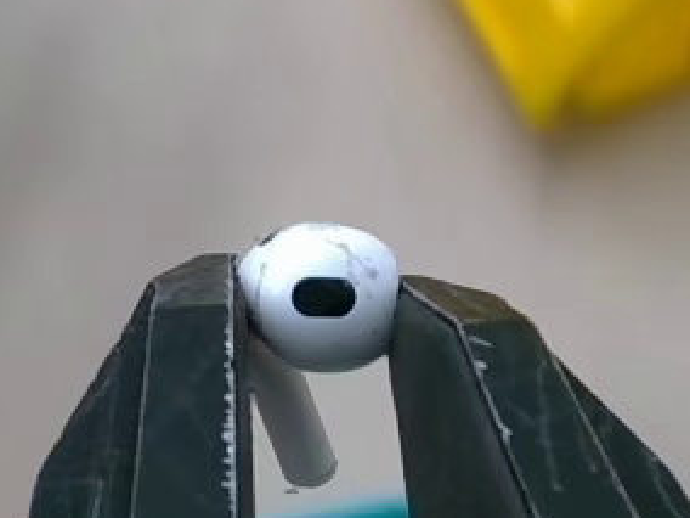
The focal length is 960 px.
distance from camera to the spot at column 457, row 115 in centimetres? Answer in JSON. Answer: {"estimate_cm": 27.1}
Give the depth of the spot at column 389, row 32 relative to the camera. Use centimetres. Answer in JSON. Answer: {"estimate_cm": 28.9}
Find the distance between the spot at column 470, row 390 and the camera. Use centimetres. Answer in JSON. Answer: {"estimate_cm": 7.4}
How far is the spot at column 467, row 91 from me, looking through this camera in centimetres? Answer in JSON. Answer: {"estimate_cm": 27.5}
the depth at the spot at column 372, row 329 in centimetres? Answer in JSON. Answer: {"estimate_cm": 9.7}
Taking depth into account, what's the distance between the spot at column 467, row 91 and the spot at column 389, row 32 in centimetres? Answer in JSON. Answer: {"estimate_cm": 3.2}
